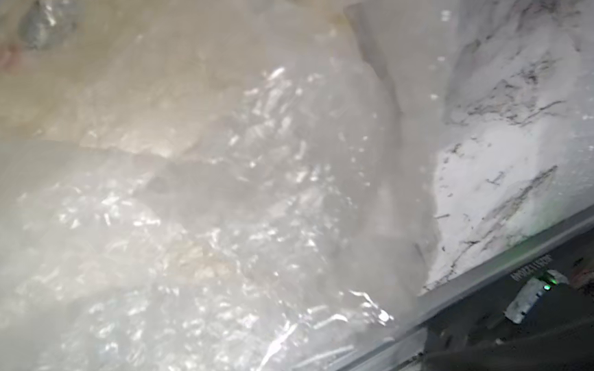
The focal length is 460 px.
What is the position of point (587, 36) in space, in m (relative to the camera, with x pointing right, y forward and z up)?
(0.162, 0.288, 0.082)

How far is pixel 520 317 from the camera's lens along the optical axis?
0.366 meters

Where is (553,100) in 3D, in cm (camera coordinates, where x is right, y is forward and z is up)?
(14.8, 30.0, 4.9)

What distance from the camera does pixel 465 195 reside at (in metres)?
0.291

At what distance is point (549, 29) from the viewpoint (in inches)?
10.40

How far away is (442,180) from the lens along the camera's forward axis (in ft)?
0.890

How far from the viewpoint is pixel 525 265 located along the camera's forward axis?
372mm

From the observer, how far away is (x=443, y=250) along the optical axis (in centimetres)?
30.5

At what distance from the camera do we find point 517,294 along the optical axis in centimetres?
36.8

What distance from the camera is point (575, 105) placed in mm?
317

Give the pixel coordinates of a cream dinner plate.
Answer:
(121, 60)
